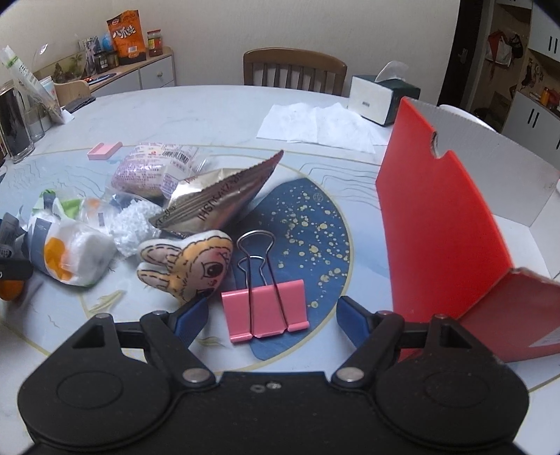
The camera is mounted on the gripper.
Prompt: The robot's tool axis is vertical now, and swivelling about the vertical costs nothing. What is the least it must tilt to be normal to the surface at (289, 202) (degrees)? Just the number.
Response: 0

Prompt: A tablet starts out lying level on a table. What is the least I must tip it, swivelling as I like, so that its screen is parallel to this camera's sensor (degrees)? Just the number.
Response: 44

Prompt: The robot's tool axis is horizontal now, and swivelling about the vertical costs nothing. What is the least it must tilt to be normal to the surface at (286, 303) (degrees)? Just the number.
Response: 48

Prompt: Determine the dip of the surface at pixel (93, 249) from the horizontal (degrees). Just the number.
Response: 70

